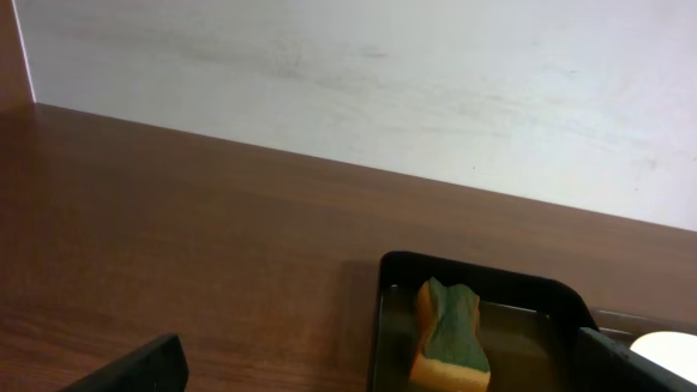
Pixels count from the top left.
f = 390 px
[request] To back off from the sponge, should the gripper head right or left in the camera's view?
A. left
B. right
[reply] A.
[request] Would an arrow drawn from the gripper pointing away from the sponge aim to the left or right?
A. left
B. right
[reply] A.
